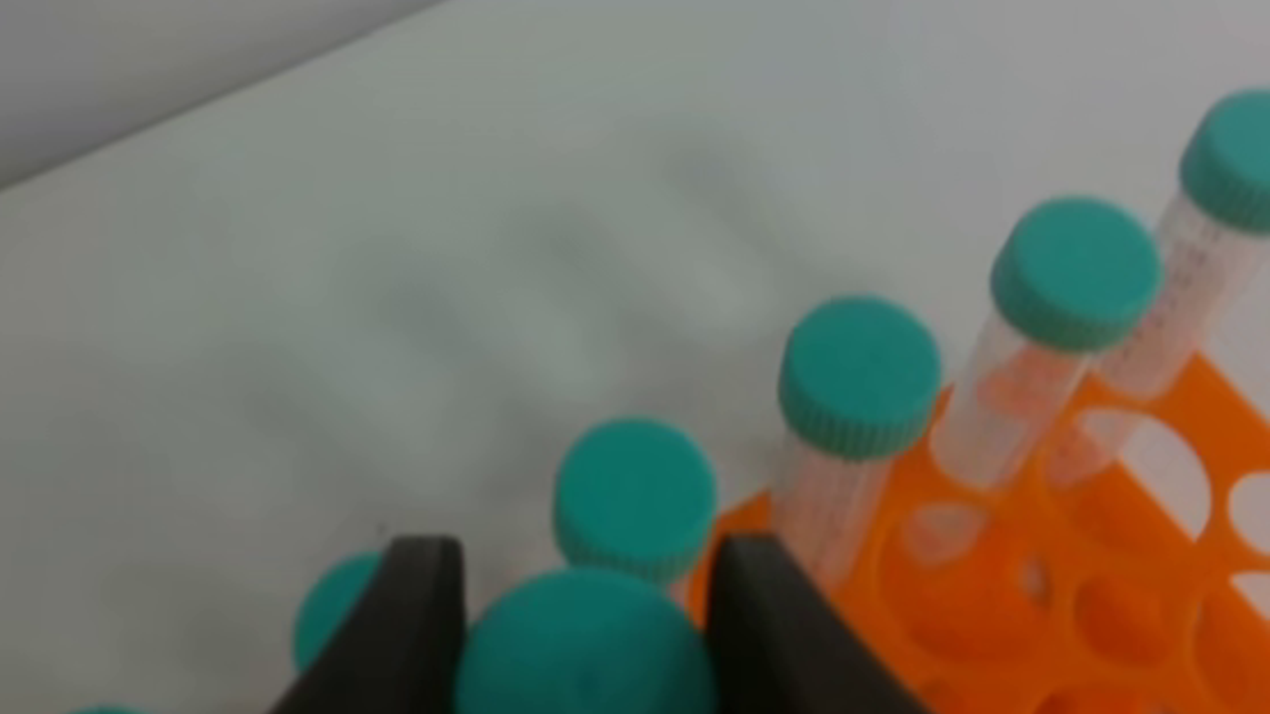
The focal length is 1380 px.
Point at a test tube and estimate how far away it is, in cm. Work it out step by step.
Position in the image: (637, 484)
Edges: (558, 472), (709, 526)
Size in pixels = √((709 - 558)² + (526 - 472)²) = 160 px
True size ≈ 2.0 cm
Depth = focal length × true size / size in pixels = 1380 × 2.0 / 160 = 17.2 cm
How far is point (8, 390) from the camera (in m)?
0.332
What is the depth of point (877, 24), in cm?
39.1
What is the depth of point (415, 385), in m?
0.331
